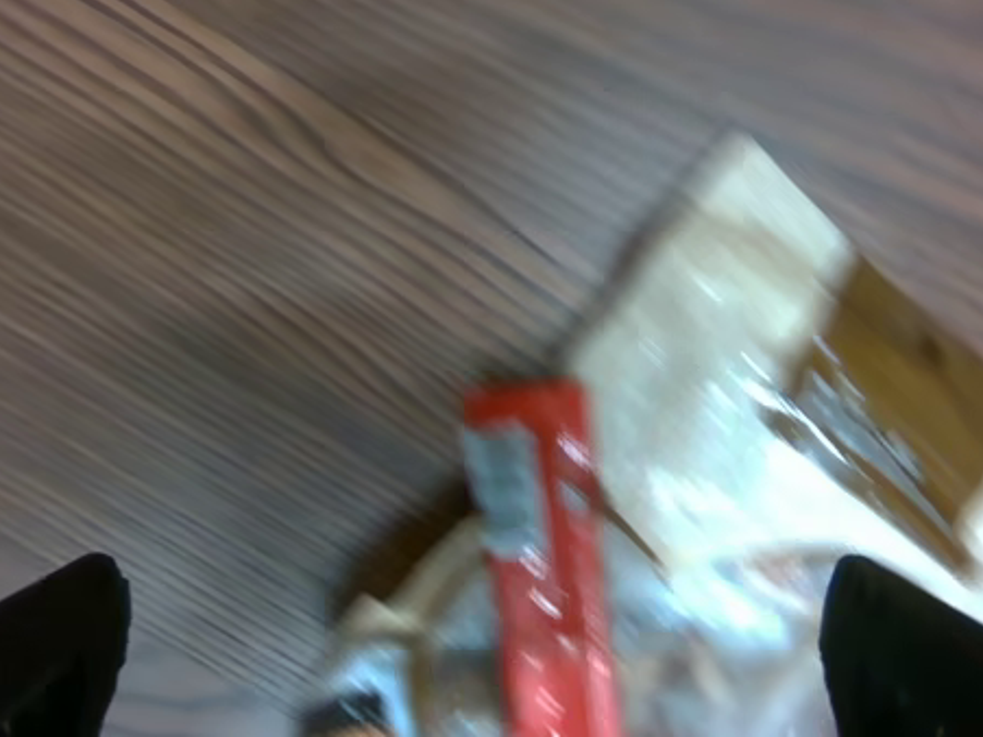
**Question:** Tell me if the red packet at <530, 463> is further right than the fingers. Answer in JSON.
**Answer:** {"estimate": true}

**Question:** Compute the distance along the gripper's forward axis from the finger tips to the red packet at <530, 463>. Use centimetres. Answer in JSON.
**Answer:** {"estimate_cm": 8.1}

